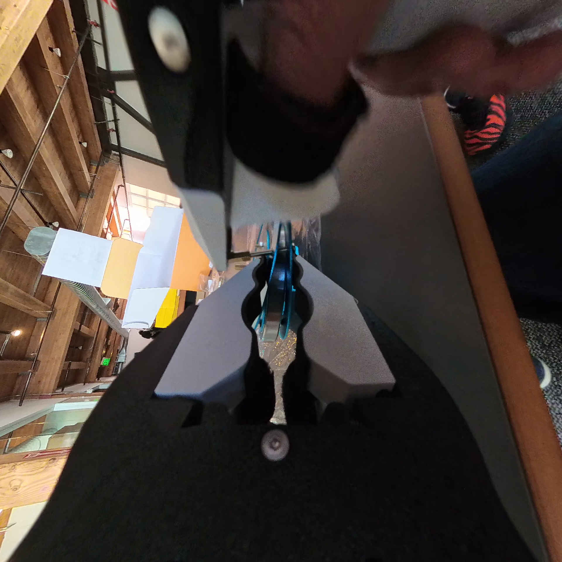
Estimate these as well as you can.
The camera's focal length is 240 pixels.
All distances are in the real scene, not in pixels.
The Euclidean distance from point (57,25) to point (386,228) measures 732.2 centimetres.
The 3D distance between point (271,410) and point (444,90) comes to 21.6 centimetres.
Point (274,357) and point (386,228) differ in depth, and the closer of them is point (386,228).
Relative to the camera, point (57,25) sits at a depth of 421.1 centimetres.
